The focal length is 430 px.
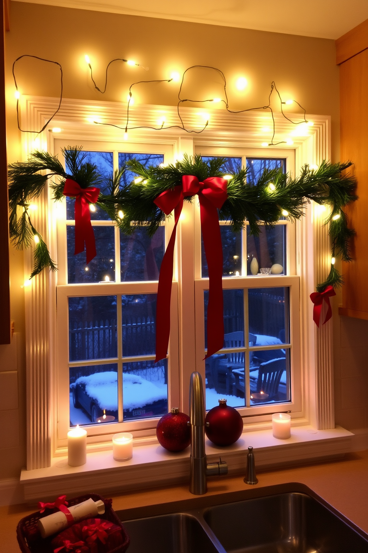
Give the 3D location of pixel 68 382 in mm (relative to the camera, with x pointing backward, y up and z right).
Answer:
(-1703, -414, -455)

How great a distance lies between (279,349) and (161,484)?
0.76 metres

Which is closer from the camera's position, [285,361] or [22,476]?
[22,476]

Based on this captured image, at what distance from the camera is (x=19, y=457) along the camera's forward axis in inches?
62.4

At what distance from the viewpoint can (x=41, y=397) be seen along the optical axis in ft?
5.16

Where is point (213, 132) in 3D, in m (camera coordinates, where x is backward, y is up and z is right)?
(-1.78, 0.59, 0.12)

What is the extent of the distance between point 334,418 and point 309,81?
147cm

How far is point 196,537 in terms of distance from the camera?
1397mm

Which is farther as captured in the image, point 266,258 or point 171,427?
point 266,258

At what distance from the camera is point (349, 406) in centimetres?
195

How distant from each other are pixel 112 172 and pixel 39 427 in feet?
3.33

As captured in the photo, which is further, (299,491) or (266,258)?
(266,258)

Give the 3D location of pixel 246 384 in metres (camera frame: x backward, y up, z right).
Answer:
(-1.91, -0.47, 0.28)

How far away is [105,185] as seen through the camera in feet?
5.73

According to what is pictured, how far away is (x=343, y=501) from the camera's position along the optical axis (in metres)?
1.51

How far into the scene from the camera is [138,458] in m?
1.63

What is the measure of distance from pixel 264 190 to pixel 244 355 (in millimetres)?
723

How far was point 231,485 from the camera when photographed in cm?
161

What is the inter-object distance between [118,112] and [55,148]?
0.29 metres

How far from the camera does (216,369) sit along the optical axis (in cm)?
188

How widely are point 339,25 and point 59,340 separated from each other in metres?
1.71
